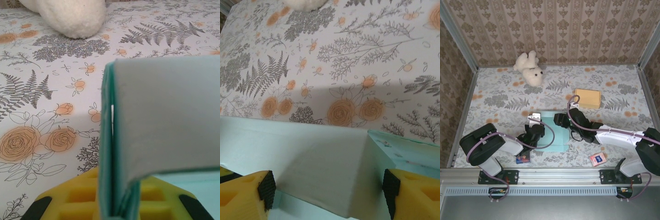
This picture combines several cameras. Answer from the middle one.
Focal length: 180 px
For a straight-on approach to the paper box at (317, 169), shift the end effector 0.6 centimetres to the left and 0.9 centimetres up.
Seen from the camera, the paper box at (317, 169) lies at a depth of 8.6 centimetres.
